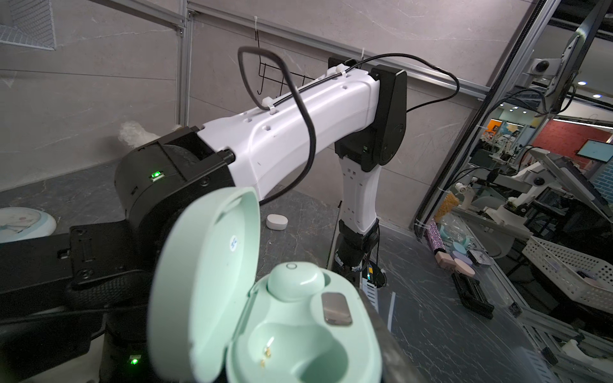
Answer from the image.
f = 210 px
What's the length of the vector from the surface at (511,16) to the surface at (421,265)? 677 millimetres.
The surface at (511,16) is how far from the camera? 562 millimetres.
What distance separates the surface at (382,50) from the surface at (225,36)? 541 millimetres.
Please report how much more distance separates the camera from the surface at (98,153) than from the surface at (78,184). 110 millimetres.
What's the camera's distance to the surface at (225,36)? 761 millimetres.
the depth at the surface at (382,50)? 658 millimetres.
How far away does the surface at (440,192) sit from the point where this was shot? 726 millimetres.
